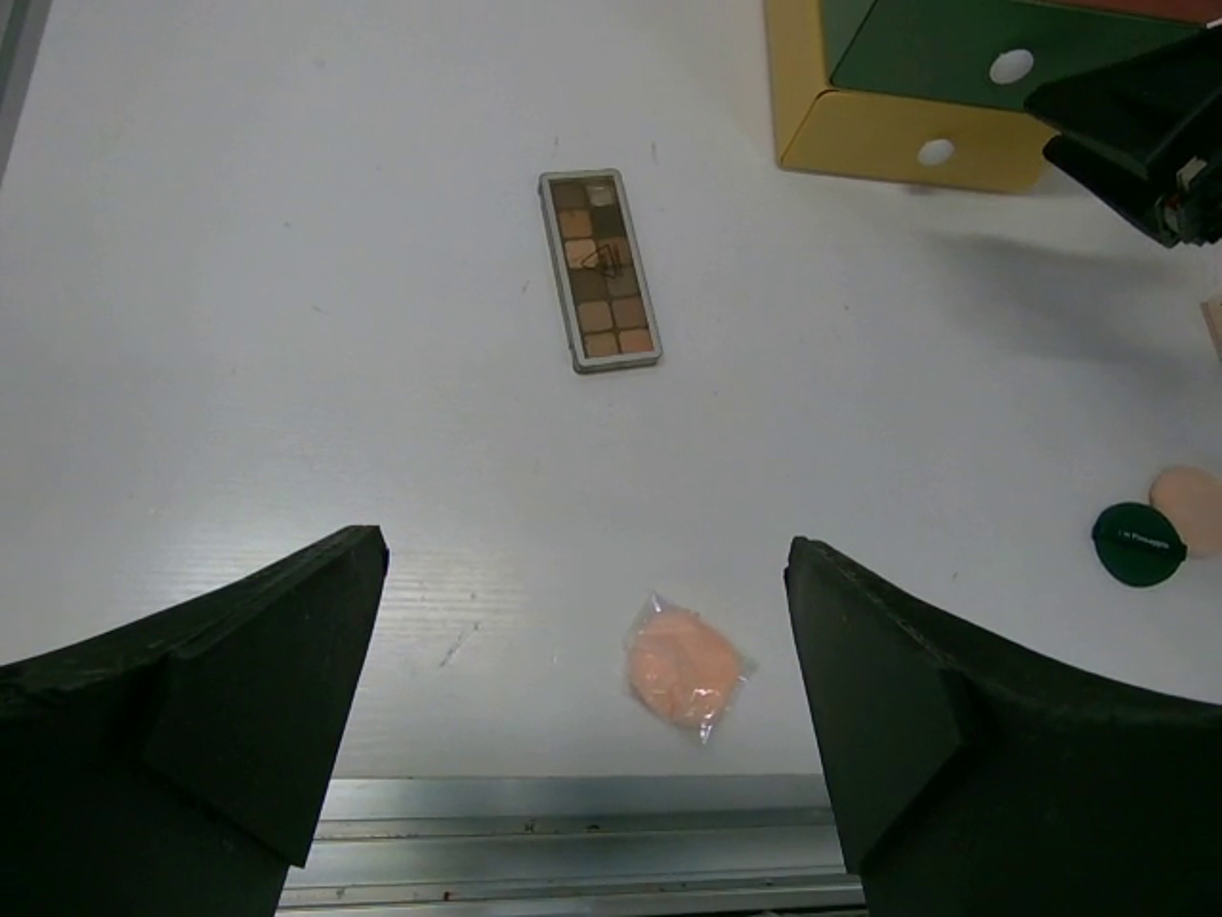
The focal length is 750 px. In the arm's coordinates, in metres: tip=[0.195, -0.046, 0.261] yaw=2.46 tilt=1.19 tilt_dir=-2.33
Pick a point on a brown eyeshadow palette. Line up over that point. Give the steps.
Brown eyeshadow palette: pixel (596, 256)
Going straight down, the gripper lands at: (508, 640)
Gap right in the picture ≈ 0.042 m
Gap up in the picture ≈ 0.226 m
Picture right, in the arm's axes = (cos(yaw), sin(yaw)) = (cos(2.46), sin(2.46)) = (-0.777, 0.630)
Picture up, in the arm's axes = (-sin(yaw), cos(yaw)) = (-0.630, -0.777)
Move = gap right * picture right + gap up * picture up = 0.042 * (-0.777, 0.630) + 0.226 * (-0.630, -0.777) = (-0.175, -0.149) m
New position = tip + move = (0.195, -0.046) + (-0.175, -0.149) = (0.020, -0.195) m
Distance to move = sqrt((-0.175)^2 + (-0.149)^2) = 0.230 m
Lined up to begin with (within 0.02 m)? 0.230 >= 0.02, so no
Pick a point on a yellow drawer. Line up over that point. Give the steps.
Yellow drawer: pixel (863, 134)
Going straight down, the gripper lands at: (508, 640)
Gap right in the picture ≈ 0.200 m
Gap up in the picture ≈ 0.304 m
Picture right, in the arm's axes = (cos(yaw), sin(yaw)) = (cos(2.46), sin(2.46)) = (-0.777, 0.630)
Picture up, in the arm's axes = (-sin(yaw), cos(yaw)) = (-0.630, -0.777)
Move = gap right * picture right + gap up * picture up = 0.200 * (-0.777, 0.630) + 0.304 * (-0.630, -0.777) = (-0.347, -0.110) m
New position = tip + move = (0.195, -0.046) + (-0.347, -0.110) = (-0.152, -0.156) m
Distance to move = sqrt((-0.347)^2 + (-0.110)^2) = 0.364 m
Lined up to begin with (within 0.02 m)? 0.364 >= 0.02, so no
